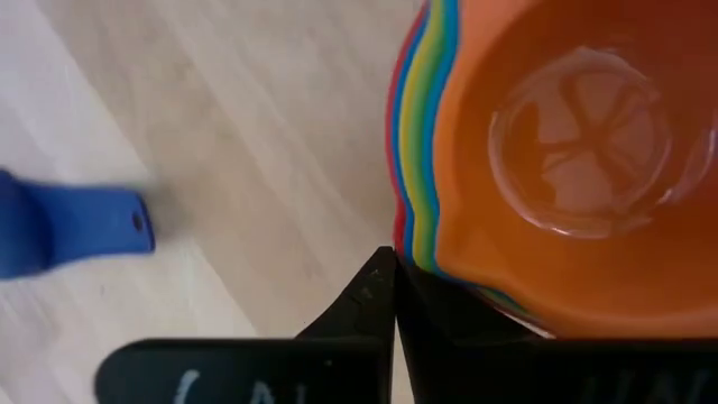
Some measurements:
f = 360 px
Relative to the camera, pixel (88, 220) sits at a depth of 6.7 inches.
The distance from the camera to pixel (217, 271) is 6.4 inches.
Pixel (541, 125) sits 4.4 inches from the camera.
